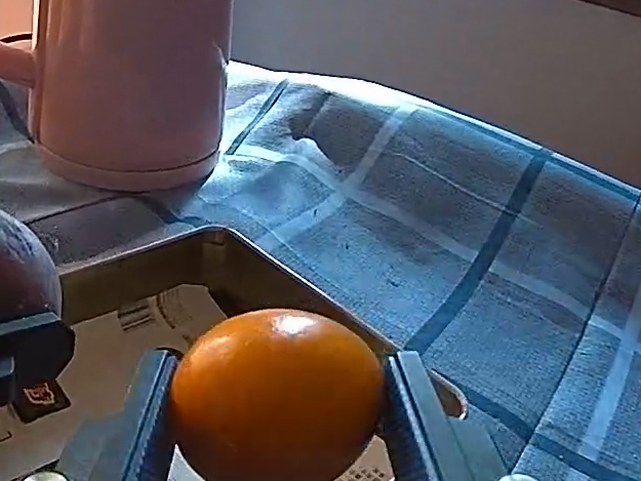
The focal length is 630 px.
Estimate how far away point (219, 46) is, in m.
0.412
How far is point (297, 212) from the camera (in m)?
0.401
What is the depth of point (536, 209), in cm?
39.1
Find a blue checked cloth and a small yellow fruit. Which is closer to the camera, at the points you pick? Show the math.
Blue checked cloth: at (636, 361), depth ≈ 31.0 cm
Small yellow fruit: at (277, 394), depth ≈ 9.9 cm
Depths: 9.9 < 31.0
Answer: small yellow fruit
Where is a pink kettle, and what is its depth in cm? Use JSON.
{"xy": [123, 70], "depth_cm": 38.2}
